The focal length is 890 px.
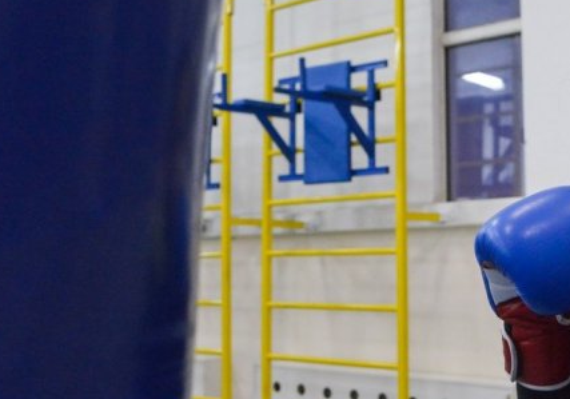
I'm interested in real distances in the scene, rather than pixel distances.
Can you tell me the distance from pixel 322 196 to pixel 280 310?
53 cm

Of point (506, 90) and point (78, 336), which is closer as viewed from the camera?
point (78, 336)

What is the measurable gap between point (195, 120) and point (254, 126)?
3525 mm

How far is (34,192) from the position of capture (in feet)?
1.72

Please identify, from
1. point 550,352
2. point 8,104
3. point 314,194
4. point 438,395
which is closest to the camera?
point 8,104

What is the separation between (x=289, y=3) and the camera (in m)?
3.58

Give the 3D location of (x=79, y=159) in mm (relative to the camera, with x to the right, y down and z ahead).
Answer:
(-119, -24, 539)

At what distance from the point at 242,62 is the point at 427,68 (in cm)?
111

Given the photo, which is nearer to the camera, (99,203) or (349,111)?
(99,203)

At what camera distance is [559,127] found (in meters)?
2.68

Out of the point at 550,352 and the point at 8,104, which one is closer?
the point at 8,104

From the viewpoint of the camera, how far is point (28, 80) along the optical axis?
521mm

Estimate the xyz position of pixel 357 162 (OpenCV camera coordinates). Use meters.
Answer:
(0.30, -0.16, 3.69)

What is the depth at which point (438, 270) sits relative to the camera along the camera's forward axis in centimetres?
333

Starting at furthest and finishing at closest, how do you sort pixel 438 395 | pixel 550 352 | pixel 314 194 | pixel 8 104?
pixel 314 194, pixel 438 395, pixel 550 352, pixel 8 104

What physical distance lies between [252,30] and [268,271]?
4.10 ft

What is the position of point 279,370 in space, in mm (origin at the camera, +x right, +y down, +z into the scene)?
(-15, 687, 3669)

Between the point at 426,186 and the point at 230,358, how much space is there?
106 cm

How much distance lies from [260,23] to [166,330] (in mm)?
3705

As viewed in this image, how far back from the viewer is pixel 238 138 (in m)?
4.24

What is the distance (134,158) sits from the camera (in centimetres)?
56

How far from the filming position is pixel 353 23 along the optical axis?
3.77m

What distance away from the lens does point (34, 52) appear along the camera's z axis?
1.72ft
